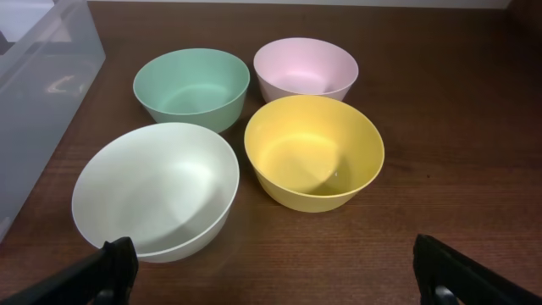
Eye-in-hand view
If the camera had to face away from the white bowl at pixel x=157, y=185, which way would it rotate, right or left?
right

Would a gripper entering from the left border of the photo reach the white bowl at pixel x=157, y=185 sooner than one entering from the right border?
yes

